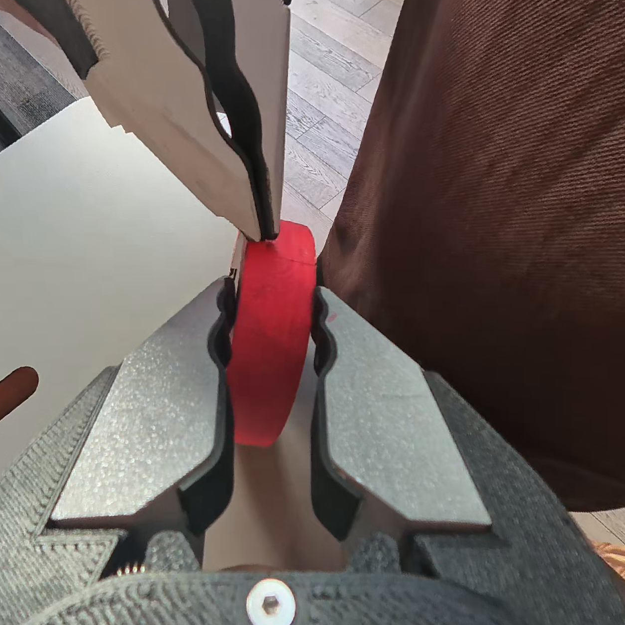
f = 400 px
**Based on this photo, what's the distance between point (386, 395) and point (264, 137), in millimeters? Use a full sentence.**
Measured point to point, point (386, 395) and point (264, 137) are 81 millimeters apart.

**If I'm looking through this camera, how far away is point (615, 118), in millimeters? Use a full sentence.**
Point (615, 118) has a depth from the camera of 125 millimeters.

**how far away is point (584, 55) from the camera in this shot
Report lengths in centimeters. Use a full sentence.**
From the viewpoint of this photo, point (584, 55) is 12.7 centimeters away.

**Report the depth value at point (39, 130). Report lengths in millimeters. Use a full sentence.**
From where the picture was taken, point (39, 130) is about 286 millimeters away.

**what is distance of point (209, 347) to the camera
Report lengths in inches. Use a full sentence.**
Measured from the camera, point (209, 347) is 3.9 inches away.

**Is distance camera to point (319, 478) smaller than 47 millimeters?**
No

